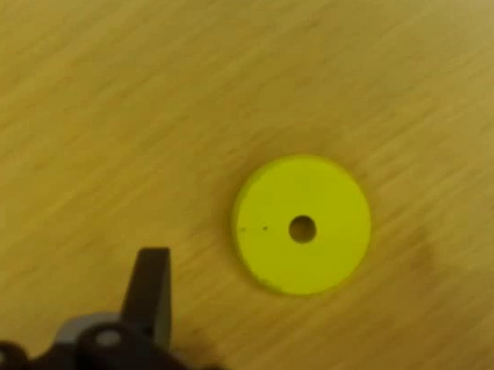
Would you say the yellow circle at <302, 260> is wider than 6 cm?
Options: Yes | No
Answer:
No
what depth is the yellow circle at <302, 260> at
Options: 11.3 cm | 41.7 cm | 17.4 cm | 27.0 cm
Answer:
17.4 cm
